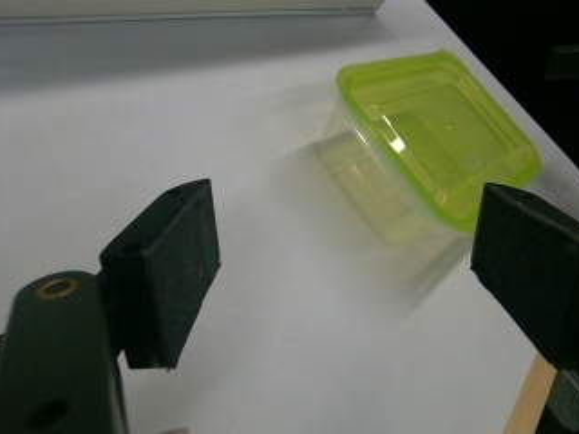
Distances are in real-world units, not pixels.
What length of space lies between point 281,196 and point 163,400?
112 millimetres

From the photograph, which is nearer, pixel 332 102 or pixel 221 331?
pixel 221 331

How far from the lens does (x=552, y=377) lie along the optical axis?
0.23 metres

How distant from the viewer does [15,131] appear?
169mm

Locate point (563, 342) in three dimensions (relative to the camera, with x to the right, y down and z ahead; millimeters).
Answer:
(54, 25, 73)

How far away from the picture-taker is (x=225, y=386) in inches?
5.92

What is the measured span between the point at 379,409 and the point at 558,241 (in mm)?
128

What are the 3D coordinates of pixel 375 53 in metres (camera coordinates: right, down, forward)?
(0.077, -0.146, 0.344)

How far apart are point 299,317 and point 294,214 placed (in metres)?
0.06

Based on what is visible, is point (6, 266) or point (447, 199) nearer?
point (6, 266)

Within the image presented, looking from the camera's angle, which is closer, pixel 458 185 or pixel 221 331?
pixel 221 331

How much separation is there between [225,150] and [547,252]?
0.17m

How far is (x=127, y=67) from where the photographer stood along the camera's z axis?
21.3 centimetres

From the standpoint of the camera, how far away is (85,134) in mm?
182

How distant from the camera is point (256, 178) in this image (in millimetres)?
212

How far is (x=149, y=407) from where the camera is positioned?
0.448 feet

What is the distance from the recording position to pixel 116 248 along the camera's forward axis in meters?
0.07
